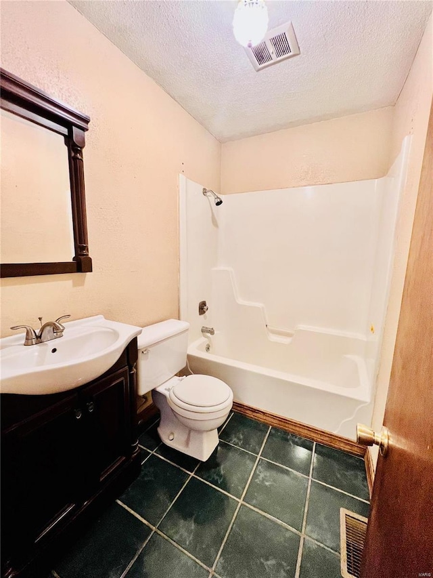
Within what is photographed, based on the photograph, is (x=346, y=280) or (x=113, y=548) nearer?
(x=113, y=548)

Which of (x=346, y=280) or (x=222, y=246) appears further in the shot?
(x=222, y=246)

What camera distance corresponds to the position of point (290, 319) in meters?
2.25

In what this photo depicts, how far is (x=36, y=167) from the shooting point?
1.04 meters

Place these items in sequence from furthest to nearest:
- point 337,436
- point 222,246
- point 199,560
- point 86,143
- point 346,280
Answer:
point 222,246
point 346,280
point 337,436
point 86,143
point 199,560

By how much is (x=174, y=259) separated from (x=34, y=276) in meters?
0.99

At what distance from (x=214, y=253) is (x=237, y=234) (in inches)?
12.3

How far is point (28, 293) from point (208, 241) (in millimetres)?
1546

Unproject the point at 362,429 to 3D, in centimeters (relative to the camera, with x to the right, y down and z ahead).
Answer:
(39, 38, 61)

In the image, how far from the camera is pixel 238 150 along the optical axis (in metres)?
2.35

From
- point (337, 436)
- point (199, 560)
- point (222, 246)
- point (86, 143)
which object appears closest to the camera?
point (199, 560)

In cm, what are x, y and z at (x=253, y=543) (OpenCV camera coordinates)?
(16, 113, 101)

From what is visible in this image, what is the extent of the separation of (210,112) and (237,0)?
84cm

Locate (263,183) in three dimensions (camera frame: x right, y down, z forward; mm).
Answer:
(473, -1055, 2283)

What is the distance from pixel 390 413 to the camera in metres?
0.57

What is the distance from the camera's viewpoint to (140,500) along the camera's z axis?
118 cm

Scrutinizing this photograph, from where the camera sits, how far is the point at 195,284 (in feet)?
7.07

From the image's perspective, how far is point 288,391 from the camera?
1.61 metres

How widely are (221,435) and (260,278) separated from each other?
4.67 feet

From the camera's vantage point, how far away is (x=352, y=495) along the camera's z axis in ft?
4.01

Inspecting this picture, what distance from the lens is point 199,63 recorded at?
4.60 ft

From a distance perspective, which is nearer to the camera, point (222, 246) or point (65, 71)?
point (65, 71)

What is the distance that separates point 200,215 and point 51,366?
170 centimetres
